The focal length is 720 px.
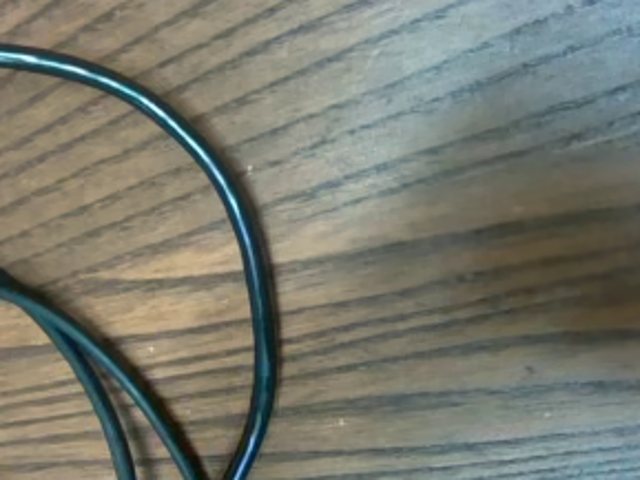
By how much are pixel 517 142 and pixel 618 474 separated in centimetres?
6.5

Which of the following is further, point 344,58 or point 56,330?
point 56,330

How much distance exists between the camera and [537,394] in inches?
5.41

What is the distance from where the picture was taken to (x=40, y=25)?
16.3cm

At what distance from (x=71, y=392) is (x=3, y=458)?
3.1 cm

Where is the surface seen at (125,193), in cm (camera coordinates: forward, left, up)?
(16.1, 4.4, 1.0)

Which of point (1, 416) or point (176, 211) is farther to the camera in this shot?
point (1, 416)

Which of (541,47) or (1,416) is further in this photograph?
(1,416)

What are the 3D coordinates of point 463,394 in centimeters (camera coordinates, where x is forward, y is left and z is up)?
(14.2, -2.8, -3.1)

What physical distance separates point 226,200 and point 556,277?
0.07 m

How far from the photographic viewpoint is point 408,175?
5.55 inches

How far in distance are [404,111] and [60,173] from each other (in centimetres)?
8.1

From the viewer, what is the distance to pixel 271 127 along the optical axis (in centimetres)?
14.8

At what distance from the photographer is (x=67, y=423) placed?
0.17m

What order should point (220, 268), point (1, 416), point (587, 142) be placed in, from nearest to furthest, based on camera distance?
point (587, 142), point (220, 268), point (1, 416)

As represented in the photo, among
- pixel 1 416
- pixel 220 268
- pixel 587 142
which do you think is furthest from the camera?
pixel 1 416

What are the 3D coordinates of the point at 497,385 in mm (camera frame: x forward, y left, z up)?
(140, -34, -28)

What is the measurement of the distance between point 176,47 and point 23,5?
1.63 inches

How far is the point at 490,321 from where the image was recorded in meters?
0.14

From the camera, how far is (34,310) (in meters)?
0.17

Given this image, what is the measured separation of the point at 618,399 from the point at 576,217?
3.4 cm

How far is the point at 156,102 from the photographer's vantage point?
6.07 inches

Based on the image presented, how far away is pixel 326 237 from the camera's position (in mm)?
147
